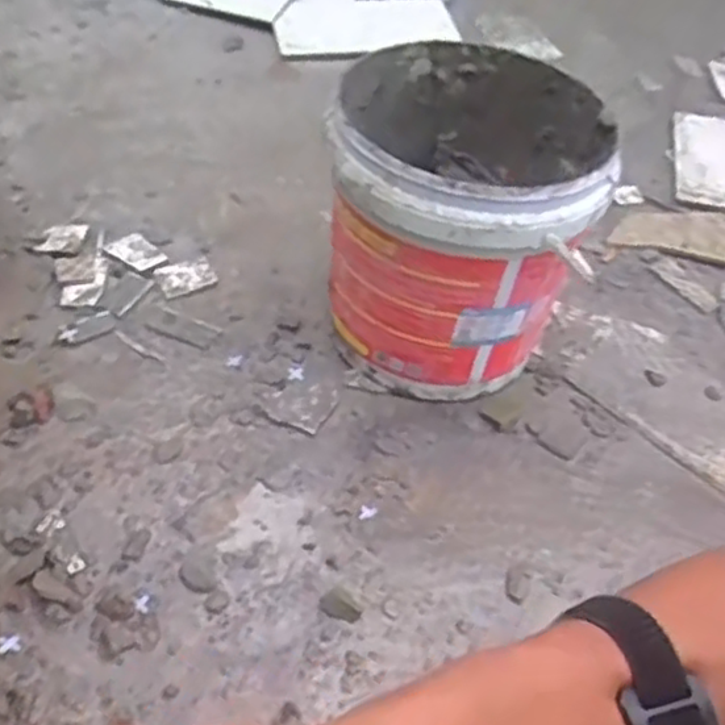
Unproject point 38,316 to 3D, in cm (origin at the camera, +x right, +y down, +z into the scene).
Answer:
(-34.1, -4.8, 88.8)

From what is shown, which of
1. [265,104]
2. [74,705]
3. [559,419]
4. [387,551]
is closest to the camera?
[74,705]

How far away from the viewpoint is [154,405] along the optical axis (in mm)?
830

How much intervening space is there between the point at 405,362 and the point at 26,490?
369mm

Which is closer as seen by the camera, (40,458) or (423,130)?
(40,458)

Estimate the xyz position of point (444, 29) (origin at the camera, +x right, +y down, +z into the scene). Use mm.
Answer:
(125, -507, 1301)

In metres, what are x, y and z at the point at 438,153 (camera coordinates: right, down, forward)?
(0.081, -0.221, 0.896)

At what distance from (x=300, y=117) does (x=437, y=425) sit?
523 millimetres

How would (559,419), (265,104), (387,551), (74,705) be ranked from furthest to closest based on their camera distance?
(265,104)
(559,419)
(387,551)
(74,705)

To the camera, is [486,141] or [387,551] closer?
[387,551]

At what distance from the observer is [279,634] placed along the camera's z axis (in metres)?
0.683

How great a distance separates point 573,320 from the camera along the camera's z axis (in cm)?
96.1

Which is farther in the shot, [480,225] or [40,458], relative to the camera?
[40,458]

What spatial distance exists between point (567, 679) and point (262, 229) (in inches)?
31.86

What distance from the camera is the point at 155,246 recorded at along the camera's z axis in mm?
981

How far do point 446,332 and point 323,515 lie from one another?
0.205 m

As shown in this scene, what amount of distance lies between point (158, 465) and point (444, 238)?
0.336 metres

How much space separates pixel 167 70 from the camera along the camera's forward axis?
46.47 inches

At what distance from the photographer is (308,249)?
986 millimetres

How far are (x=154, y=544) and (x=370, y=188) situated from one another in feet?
1.170

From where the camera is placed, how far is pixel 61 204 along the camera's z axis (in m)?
1.013

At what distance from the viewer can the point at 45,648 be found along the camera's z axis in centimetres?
65.1

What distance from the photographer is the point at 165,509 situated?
750mm
